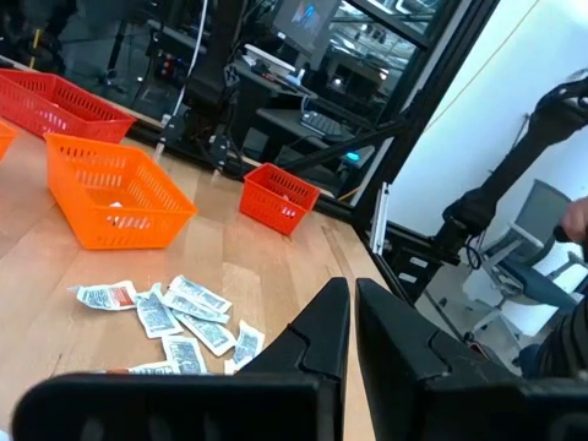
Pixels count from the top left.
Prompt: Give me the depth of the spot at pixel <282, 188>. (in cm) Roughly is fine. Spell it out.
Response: Seventy-four centimetres

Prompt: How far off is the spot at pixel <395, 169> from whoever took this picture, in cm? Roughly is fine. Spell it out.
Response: Seventy-four centimetres

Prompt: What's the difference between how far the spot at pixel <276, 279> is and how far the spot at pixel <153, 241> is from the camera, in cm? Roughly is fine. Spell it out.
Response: Eight centimetres

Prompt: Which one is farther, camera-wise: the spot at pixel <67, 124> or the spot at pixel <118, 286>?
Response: The spot at pixel <67, 124>

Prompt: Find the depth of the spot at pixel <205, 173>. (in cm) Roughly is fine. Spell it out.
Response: Seventy-four centimetres

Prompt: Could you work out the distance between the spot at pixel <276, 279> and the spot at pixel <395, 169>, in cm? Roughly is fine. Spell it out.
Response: Thirty-six centimetres

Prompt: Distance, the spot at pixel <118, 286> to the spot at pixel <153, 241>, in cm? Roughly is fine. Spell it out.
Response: Eight centimetres

